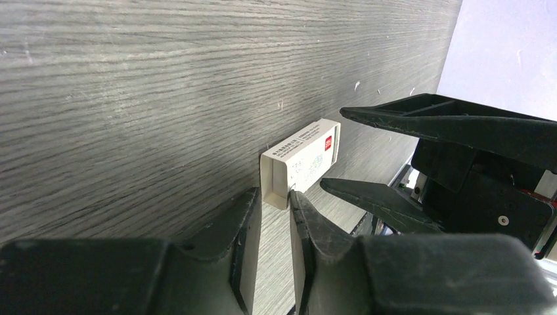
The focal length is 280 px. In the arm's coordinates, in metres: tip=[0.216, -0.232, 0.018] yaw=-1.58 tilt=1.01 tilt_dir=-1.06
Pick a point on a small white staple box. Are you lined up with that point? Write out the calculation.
Small white staple box: at (298, 160)
Where the gripper would land if lowered vertically: (270, 192)
Gap right in the picture ≈ 0.013 m
Gap up in the picture ≈ 0.016 m
Picture right, in the arm's axes = (cos(yaw), sin(yaw)) = (cos(-1.58), sin(-1.58)) = (-0.009, -1.000)
Picture up, in the arm's axes = (-sin(yaw), cos(yaw)) = (1.000, -0.009)
Move = gap right × picture right + gap up × picture up = 0.013 × (-0.009, -1.000) + 0.016 × (1.000, -0.009) = (0.016, -0.013) m
New position = tip + move = (0.216, -0.232) + (0.016, -0.013) = (0.232, -0.245) m
Distance to move = √(0.016² + (-0.013)²) = 0.021 m
Lined up (within 0.02 m)? 0.021 ≥ 0.02, so no
